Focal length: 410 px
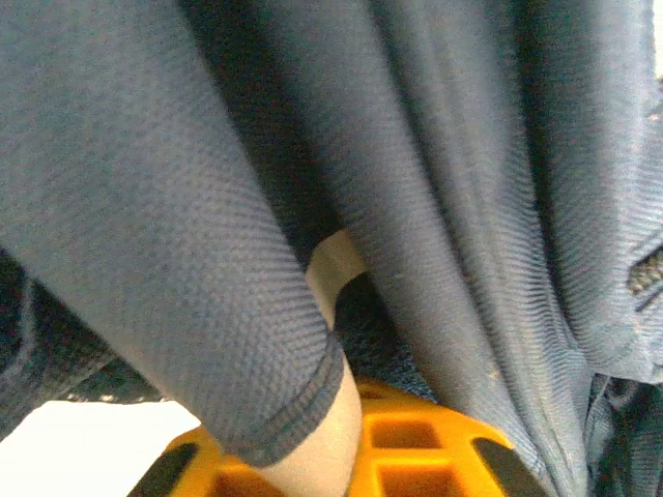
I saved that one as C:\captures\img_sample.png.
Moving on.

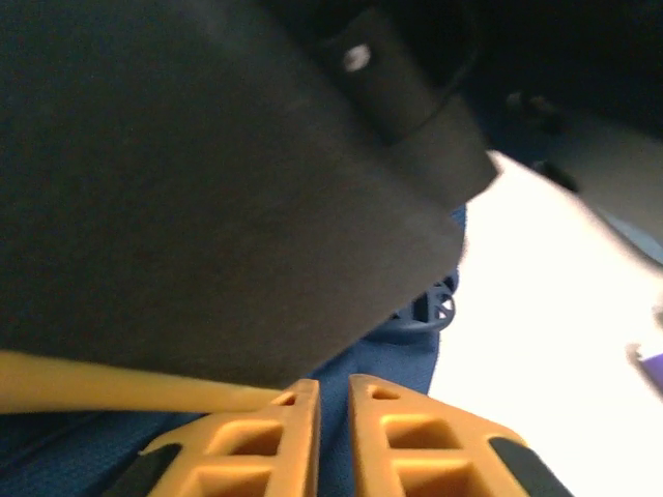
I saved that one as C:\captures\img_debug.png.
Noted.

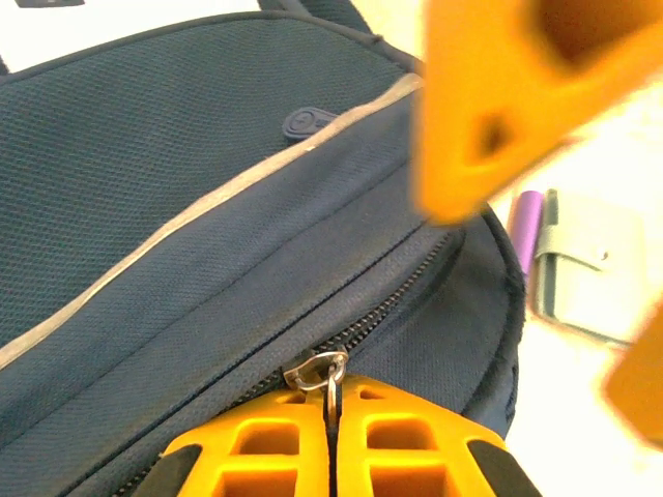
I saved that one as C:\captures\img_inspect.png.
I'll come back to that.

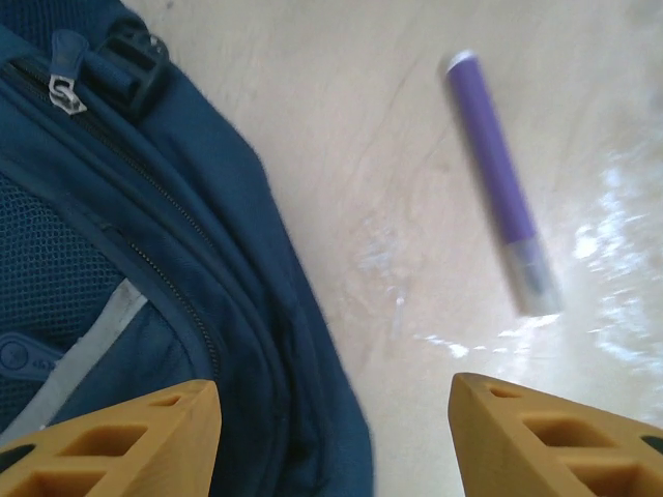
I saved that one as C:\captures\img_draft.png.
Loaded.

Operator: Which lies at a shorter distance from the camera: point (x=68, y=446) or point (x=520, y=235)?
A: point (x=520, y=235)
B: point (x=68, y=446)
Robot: B
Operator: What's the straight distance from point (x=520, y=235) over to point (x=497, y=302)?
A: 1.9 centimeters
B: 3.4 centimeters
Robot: B
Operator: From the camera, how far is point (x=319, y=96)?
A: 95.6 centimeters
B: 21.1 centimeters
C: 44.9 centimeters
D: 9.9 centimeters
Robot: B
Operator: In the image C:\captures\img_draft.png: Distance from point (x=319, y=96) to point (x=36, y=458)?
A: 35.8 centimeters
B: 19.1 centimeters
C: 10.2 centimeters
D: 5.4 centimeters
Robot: B
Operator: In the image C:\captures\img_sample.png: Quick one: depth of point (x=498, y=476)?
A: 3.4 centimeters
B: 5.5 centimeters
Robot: B
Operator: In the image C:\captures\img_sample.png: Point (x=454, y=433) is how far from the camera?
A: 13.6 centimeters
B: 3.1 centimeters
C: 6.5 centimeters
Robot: C
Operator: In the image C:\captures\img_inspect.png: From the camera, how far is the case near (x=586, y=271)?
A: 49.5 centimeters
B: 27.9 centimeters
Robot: B
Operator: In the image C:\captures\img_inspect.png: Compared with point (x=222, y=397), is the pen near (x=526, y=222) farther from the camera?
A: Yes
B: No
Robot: A
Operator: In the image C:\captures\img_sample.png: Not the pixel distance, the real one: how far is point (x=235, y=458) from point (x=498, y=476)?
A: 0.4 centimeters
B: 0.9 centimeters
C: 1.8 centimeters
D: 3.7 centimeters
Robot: D
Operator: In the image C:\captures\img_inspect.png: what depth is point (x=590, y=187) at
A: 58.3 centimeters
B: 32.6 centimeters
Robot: B
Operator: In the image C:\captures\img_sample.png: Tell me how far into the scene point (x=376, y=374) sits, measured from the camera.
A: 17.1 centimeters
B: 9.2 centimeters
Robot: B
